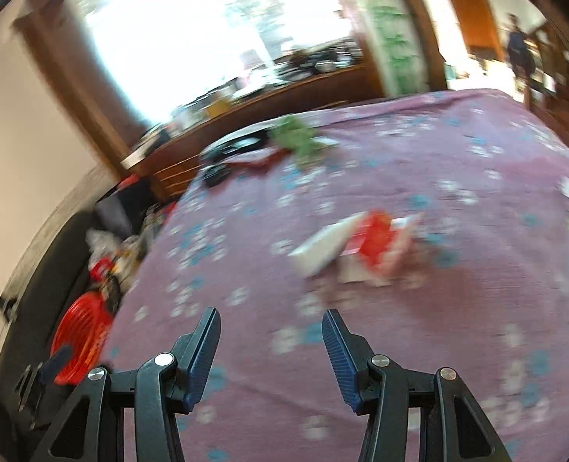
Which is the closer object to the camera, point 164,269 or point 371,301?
point 371,301

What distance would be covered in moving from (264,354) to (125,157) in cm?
132.4

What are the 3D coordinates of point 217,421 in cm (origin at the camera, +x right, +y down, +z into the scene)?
(-6.0, 17.6, 16.4)

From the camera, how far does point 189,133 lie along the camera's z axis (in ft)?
2.862

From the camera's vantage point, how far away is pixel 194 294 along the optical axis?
30.0cm

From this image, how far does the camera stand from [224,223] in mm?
391

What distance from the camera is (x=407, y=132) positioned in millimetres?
381

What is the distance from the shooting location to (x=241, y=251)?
1.060ft

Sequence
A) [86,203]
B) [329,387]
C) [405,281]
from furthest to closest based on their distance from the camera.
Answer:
[86,203] > [405,281] > [329,387]

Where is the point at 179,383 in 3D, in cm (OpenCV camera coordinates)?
(-3.4, 5.0, 6.2)

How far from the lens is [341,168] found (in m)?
0.370

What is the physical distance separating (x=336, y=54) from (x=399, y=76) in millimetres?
273

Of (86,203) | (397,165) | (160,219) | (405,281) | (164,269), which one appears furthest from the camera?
(86,203)

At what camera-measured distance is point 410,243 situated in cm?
22.8

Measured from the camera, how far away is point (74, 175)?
111.8cm

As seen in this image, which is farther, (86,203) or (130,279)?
(86,203)

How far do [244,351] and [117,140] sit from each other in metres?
1.339

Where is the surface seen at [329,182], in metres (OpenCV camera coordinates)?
(0.068, -0.074, 0.356)

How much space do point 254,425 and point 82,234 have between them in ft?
4.550

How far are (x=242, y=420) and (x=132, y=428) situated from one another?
0.548 ft

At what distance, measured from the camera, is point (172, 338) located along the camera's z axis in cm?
25.7

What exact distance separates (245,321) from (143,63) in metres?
1.306

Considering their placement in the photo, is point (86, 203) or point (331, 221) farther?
point (86, 203)
